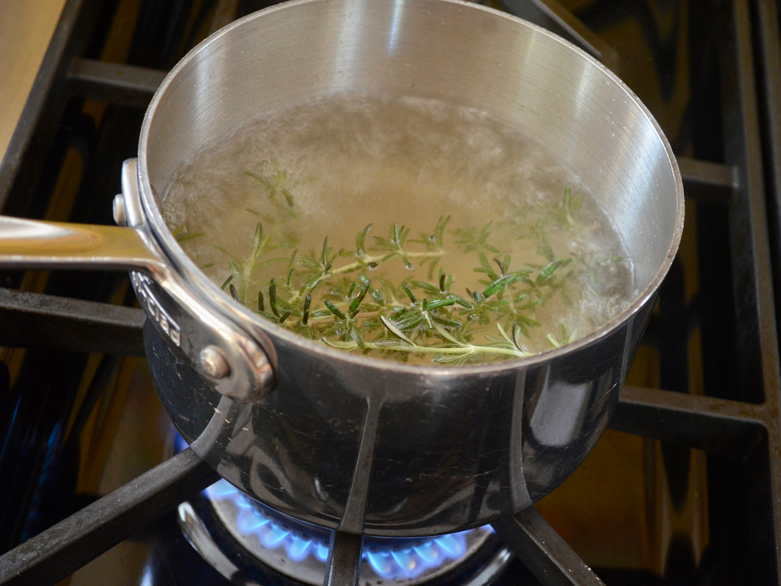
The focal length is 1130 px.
Q1. Which one is more in the foreground, the rosemary stem at pixel (451, 350) or the boiling water?
A1. rosemary stem

Q2. Which one is more in the foreground, the spot at (334, 362) or the blue flame?
A2. spot at (334, 362)

Q3. Which one is more in the foreground, the stove grate bar at pixel (691, 421) or the spot at (731, 184)?
A3. stove grate bar at pixel (691, 421)

Q4. Which one is more in the foreground, the spot at (342, 371) or the spot at (645, 59)?
A4. spot at (342, 371)

Q5. Kindly provide the distance between the blue flame at pixel (373, 552) and the stove grate bar at pixel (691, 421). (in meters) Just the number.
A5. 0.106

